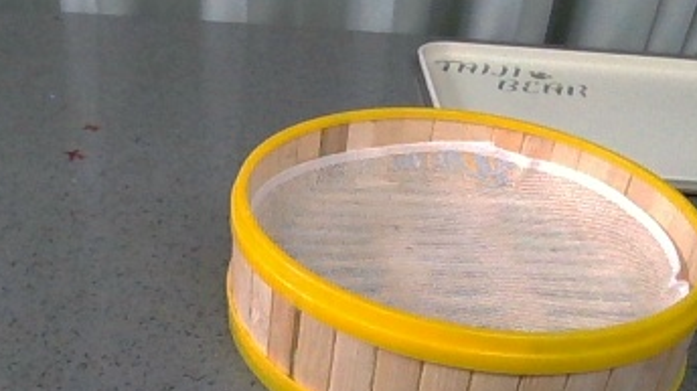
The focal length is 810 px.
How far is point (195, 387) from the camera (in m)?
0.35
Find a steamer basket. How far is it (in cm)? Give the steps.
Pixel: (414, 387)
Edges: (234, 238), (688, 343)
Size in pixels = sqrt((688 - 234)**2 + (343 - 238)**2) = 466 px
Physical size ~ 18.4 cm
Depth = focal length * physical size / size in pixels = 810 * 18.4 / 466 = 32.0 cm
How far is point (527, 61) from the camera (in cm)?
75.9
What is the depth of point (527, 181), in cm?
45.4
